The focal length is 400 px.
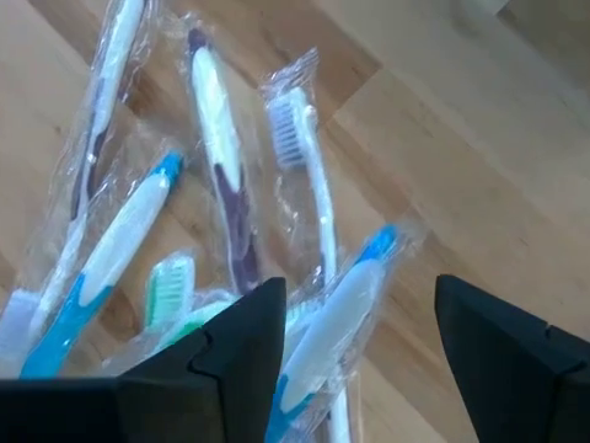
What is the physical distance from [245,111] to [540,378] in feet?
0.445

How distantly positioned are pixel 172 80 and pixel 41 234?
3.47 inches

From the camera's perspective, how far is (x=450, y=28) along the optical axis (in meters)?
0.145

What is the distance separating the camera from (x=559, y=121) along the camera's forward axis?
134mm

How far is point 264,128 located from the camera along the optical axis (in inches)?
6.22

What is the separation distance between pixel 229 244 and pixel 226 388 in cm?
9.7

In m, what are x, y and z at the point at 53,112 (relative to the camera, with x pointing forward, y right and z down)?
(0.185, -0.106, -0.048)

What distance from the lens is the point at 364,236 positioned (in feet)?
0.484

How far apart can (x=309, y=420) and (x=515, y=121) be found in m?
0.129

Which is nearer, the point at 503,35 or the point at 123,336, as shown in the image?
the point at 503,35

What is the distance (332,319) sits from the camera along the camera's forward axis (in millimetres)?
120

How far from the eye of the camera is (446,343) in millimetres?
94

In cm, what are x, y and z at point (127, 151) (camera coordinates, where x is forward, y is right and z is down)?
(17.2, -6.9, -2.9)

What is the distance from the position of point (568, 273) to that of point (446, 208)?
4.7cm

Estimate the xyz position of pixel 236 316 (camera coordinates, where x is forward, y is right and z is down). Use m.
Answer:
(0.079, -0.011, 0.019)

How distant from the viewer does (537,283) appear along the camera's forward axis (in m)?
0.132

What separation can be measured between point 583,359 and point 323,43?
140 mm

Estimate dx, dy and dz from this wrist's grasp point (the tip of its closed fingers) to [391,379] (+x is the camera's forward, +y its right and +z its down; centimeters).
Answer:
(3.4, 1.5, 3.9)

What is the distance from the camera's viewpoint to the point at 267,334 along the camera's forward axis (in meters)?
0.082

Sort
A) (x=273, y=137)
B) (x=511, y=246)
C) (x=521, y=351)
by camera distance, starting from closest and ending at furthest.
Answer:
(x=521, y=351) → (x=511, y=246) → (x=273, y=137)

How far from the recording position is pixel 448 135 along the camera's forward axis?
0.469ft

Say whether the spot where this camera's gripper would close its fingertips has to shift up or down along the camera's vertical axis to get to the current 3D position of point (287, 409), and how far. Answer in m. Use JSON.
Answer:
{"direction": "down", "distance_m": 0.041}

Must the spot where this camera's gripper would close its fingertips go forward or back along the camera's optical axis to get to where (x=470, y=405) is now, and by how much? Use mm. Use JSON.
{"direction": "back", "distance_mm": 25}

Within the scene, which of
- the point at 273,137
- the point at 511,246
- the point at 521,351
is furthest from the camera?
the point at 273,137

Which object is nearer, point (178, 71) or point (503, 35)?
point (503, 35)

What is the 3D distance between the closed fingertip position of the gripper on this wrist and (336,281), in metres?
0.026
